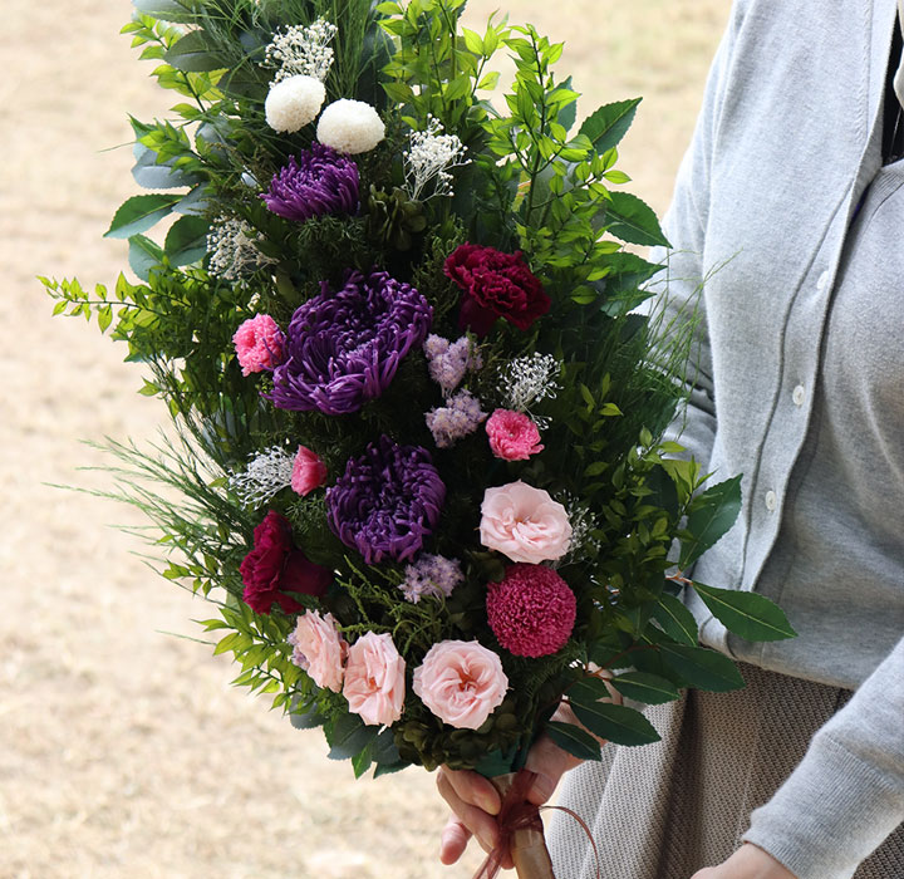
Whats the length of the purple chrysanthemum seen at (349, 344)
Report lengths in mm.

It measures roughly 91 mm.

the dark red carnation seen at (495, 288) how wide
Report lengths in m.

Looks like 0.055 m.

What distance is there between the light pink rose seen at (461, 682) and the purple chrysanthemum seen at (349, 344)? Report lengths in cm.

Around 17.9 cm.

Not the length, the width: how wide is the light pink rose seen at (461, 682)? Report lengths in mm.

The light pink rose seen at (461, 682): about 44 mm.

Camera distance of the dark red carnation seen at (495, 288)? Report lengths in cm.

Somewhere near 83.0 cm.

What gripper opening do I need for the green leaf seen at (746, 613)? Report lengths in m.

About 0.024 m.

